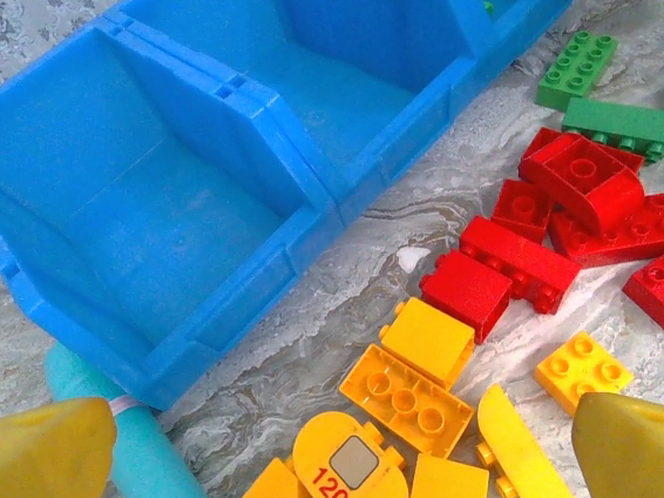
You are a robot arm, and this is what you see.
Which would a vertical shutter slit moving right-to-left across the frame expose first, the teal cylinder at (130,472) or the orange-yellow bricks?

the orange-yellow bricks

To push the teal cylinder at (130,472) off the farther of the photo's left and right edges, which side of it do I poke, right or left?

left

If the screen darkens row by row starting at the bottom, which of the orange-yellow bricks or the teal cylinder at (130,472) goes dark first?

the teal cylinder

